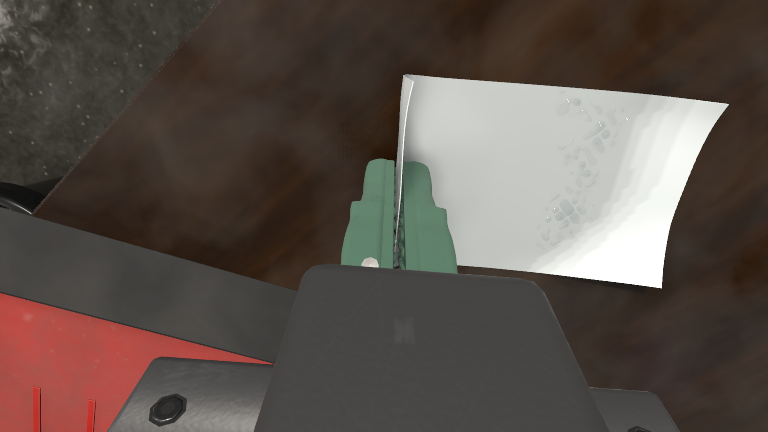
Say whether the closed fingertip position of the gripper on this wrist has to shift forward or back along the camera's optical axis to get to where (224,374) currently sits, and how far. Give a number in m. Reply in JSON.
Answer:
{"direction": "back", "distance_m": 0.107}

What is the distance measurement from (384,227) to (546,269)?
110mm

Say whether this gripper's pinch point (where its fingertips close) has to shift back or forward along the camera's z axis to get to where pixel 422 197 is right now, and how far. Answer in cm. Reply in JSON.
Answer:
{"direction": "back", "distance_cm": 3.2}

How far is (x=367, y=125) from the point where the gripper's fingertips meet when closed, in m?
0.026

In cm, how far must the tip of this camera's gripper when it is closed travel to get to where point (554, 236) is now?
8.2

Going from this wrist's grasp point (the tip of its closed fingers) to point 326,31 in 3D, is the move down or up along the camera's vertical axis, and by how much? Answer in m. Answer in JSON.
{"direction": "up", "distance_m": 0.056}

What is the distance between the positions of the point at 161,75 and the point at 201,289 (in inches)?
3.96

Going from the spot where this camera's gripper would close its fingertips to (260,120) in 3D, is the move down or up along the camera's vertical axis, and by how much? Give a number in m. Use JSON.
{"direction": "up", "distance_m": 0.025}

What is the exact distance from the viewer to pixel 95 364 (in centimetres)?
21.5

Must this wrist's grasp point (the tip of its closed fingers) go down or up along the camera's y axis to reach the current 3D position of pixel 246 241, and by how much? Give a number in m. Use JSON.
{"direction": "down", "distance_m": 0.028}

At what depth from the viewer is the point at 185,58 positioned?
159 mm

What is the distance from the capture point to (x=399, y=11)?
152mm

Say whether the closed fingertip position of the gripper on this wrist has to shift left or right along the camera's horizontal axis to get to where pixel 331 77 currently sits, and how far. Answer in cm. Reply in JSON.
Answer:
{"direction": "left", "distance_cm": 2.7}

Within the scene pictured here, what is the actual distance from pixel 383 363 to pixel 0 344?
0.272 meters

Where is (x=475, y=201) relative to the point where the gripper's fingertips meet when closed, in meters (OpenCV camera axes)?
(0.036, 0.009, 0.012)

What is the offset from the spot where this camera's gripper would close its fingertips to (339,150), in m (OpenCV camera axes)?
(-0.025, -0.013, 0.005)

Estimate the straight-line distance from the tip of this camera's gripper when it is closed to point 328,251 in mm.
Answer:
52

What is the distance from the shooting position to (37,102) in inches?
32.80

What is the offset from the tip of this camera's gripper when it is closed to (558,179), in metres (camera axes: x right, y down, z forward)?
(0.072, 0.000, 0.008)

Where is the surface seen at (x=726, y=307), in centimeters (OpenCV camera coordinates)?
(17.5, 4.7, 20.2)
